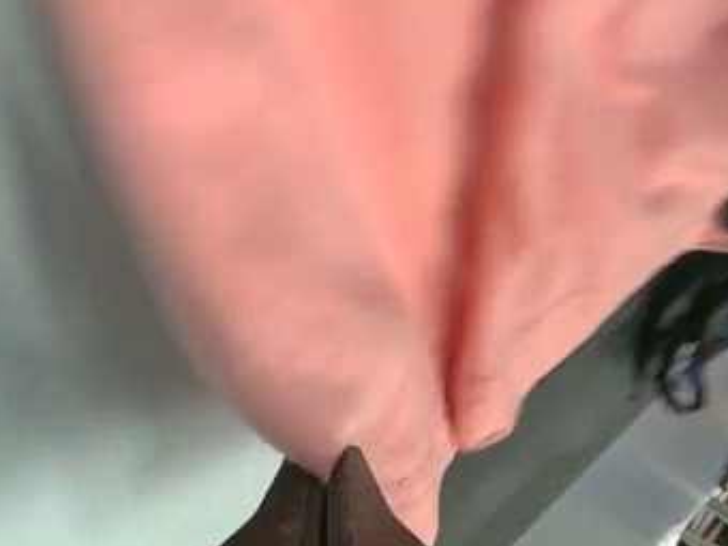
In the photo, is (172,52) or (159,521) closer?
(172,52)

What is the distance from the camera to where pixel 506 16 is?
175mm

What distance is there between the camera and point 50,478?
0.14 meters

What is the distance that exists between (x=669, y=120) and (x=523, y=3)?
0.243 feet

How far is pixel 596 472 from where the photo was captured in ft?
1.40

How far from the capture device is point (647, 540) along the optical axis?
0.69 meters

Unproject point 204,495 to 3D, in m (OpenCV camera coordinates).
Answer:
(-0.036, 0.050, 0.185)

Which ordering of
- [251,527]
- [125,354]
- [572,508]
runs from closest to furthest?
[251,527], [125,354], [572,508]

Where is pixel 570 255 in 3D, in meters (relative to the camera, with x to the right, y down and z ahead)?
(0.053, -0.004, 0.218)

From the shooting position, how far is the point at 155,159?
125mm

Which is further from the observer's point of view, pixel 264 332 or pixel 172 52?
pixel 264 332

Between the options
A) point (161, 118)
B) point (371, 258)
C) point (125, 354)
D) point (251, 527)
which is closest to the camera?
point (251, 527)

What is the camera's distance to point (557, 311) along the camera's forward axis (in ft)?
0.74

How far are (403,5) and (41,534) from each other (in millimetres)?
117

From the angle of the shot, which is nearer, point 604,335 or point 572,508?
point 604,335

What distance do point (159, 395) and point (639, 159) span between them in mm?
140

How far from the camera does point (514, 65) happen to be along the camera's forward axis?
0.18 metres

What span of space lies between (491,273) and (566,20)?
5.8cm

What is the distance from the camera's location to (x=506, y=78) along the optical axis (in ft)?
0.60

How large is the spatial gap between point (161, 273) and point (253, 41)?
4.0 centimetres

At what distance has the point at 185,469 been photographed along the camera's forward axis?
0.574 ft

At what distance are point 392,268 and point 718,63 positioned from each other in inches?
4.76

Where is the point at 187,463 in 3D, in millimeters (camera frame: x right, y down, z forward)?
(-38, 40, 174)
